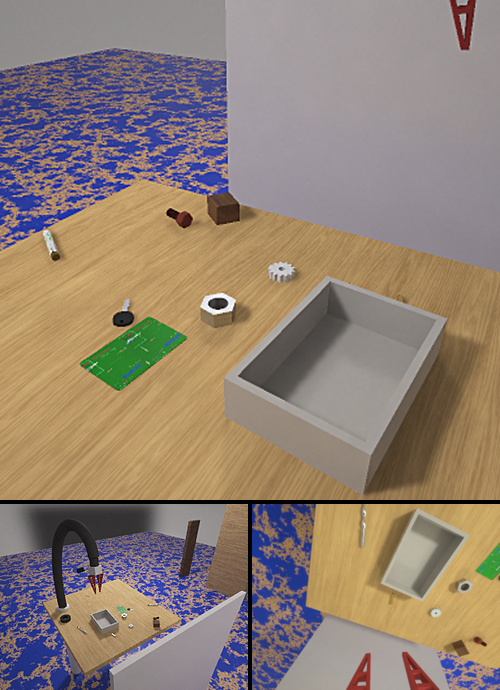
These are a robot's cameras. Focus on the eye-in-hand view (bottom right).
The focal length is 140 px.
### dist the gear at pixel <434, 613> to the block at pixel <460, 648> in mm? A rough figure will do. Digits only.
150

### distance camera the bolt at pixel <480, 641>
In mm, please. A rough figure will do. Digits only.
424

### For this image, is the camera closer to the nut at pixel <465, 588> or not, when compared with the block at pixel <460, 648>?
Yes.

### Work out how far the tray at pixel <422, 555> is from the bolt at pixel <480, 641>. In mm, please. A rough figure will do. Digits only.
324

### distance from camera to the card at pixel <491, 564> in mm? A rough figure will do. Digits only.
335

